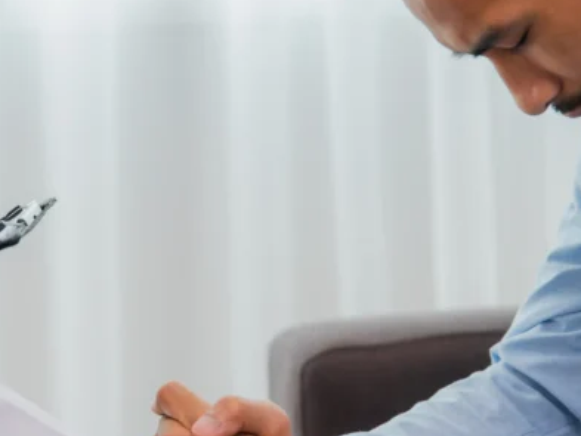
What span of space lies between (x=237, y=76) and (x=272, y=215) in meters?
0.22

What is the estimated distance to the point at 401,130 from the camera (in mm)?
2345

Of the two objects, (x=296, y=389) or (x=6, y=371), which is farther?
(x=6, y=371)

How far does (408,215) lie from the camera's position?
2360mm

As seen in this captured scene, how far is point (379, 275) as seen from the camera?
2.35 meters

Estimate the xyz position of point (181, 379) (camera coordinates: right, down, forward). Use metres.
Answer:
(-0.17, 0.25, 2.34)

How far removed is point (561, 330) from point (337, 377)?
27cm

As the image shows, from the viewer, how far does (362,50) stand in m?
2.32

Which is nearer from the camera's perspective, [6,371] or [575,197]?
[575,197]

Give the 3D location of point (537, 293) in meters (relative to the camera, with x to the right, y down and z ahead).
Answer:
(0.24, 0.07, 1.49)

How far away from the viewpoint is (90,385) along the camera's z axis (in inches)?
91.1

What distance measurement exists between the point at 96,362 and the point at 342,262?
414 mm

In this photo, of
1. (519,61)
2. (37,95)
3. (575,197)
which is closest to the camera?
(519,61)

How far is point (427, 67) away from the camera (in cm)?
234

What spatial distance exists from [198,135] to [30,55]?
288 millimetres

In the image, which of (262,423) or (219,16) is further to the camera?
(219,16)

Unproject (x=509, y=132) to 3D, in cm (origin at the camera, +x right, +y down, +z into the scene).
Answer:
(34, -13, 236)

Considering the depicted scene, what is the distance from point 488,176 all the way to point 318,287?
1.03 feet

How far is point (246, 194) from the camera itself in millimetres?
2312

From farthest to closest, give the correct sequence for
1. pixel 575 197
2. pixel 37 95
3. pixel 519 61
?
pixel 37 95 > pixel 575 197 > pixel 519 61

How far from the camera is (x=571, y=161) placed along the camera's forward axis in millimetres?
2375

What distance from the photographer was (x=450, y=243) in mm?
2362

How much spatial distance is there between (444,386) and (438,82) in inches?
31.1
